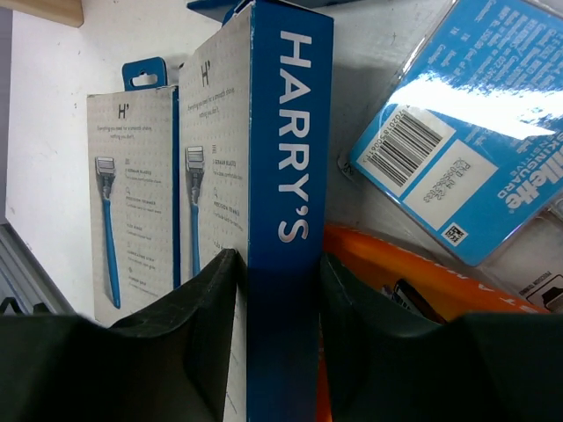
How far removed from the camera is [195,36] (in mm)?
238

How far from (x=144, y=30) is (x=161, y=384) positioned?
0.29 m

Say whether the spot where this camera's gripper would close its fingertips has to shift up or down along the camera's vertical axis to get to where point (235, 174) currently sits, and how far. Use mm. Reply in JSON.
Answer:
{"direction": "up", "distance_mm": 32}

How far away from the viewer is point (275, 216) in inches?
4.97

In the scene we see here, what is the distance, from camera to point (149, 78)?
24.9 cm

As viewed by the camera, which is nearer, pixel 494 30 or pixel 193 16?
pixel 494 30

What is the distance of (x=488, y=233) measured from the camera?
12.7 centimetres

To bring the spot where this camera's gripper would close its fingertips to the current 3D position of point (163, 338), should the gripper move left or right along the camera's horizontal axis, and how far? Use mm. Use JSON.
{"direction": "left", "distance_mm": 17}

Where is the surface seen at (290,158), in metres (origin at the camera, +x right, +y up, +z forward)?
(0.004, 0.018, 0.125)

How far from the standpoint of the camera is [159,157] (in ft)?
0.72

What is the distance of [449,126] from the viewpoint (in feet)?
0.43

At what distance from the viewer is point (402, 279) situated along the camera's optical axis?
0.448 feet

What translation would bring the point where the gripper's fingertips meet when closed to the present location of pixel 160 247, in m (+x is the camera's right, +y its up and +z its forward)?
(-0.075, -0.006, 0.078)

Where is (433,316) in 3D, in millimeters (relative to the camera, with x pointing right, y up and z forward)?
(57, -40, 129)

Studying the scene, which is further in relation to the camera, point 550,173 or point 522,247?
point 522,247

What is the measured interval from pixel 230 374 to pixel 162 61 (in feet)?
0.65

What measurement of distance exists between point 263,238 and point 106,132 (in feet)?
0.62

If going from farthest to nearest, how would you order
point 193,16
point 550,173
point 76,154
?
1. point 76,154
2. point 193,16
3. point 550,173

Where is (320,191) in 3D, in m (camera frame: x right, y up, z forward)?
(0.015, 0.007, 0.131)

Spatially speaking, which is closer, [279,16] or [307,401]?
[279,16]

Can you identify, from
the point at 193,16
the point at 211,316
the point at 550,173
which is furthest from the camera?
the point at 193,16

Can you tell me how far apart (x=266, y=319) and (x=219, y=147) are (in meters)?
0.07

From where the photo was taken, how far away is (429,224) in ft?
0.46

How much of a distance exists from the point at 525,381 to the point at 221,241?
0.441ft

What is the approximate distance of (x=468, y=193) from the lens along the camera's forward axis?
129 millimetres

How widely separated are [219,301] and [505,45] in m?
0.13

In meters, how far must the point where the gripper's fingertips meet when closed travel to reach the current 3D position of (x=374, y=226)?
0.06
